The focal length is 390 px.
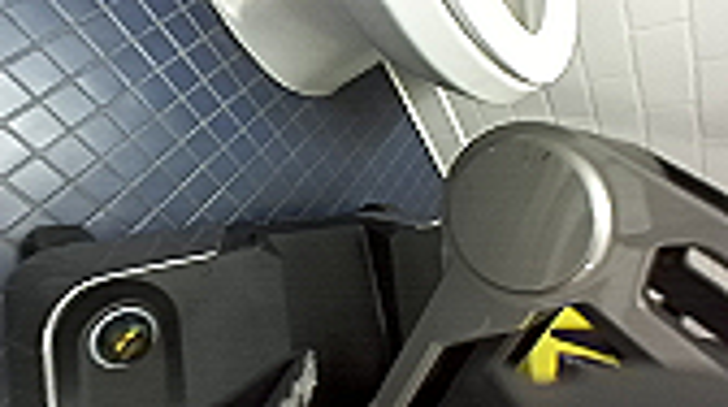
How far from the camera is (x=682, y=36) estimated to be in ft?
1.983

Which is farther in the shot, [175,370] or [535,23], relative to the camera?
[535,23]

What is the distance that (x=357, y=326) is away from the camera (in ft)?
1.900

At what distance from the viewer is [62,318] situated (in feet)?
1.055

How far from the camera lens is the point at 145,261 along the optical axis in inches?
15.02

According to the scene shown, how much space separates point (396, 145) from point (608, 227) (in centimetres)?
82.0

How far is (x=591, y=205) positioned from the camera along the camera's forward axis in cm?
22.5

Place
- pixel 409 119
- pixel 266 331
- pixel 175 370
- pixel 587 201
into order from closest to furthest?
pixel 587 201, pixel 175 370, pixel 266 331, pixel 409 119

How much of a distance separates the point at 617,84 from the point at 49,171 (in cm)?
94.0

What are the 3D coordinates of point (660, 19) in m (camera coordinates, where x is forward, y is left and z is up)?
(0.604, -0.472, 0.305)

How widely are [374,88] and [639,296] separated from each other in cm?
83.4

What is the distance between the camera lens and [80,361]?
0.324 m

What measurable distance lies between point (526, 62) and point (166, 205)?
58.0cm

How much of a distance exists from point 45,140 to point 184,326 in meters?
0.369

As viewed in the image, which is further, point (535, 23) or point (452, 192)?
point (535, 23)

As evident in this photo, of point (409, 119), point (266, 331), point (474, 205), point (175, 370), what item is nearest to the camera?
point (474, 205)

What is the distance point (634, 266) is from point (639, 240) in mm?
15

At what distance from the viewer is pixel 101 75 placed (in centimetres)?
58.1

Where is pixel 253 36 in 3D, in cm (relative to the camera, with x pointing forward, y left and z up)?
(69.9, 19.0, 32.0)

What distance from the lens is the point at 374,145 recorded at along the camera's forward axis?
96.8cm

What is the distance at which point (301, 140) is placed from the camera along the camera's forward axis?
81.9 centimetres

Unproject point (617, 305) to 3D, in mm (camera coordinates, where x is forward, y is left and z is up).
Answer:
(230, -154, -54)

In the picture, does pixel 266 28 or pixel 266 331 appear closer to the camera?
pixel 266 331
